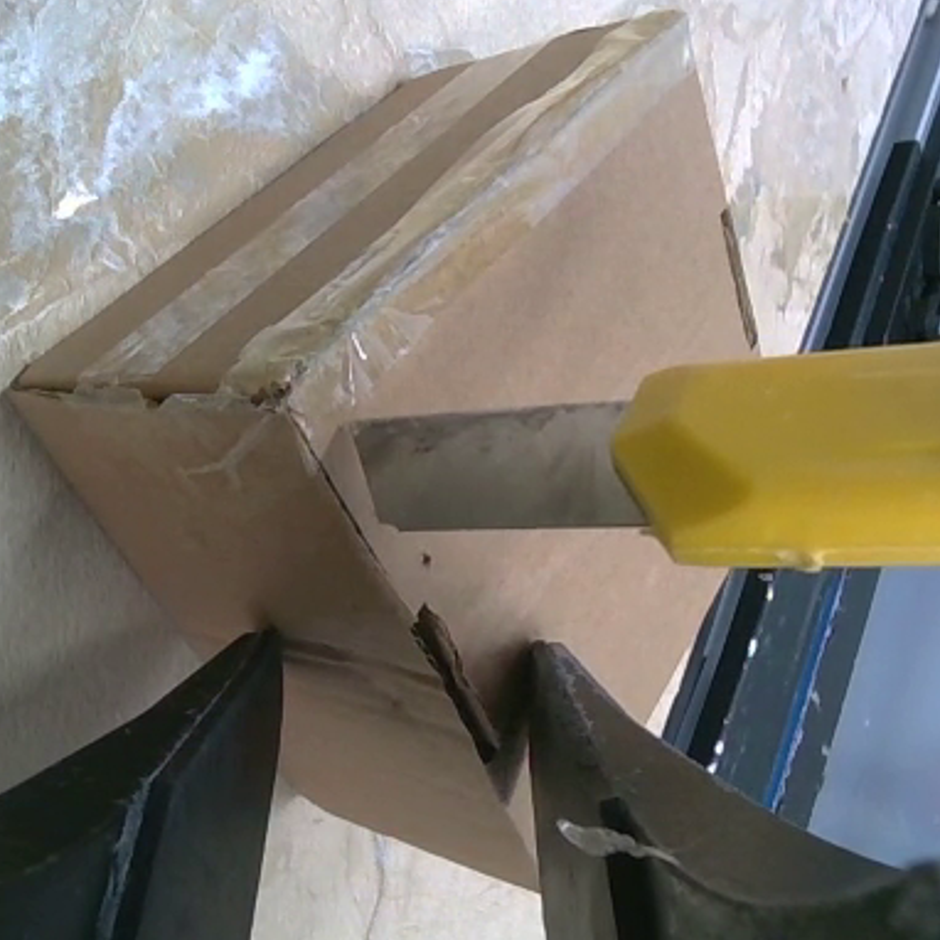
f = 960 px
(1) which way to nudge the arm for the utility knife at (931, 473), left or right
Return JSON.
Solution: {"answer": "right"}
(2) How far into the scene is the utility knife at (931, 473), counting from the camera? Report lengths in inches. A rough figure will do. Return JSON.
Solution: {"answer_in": 3}
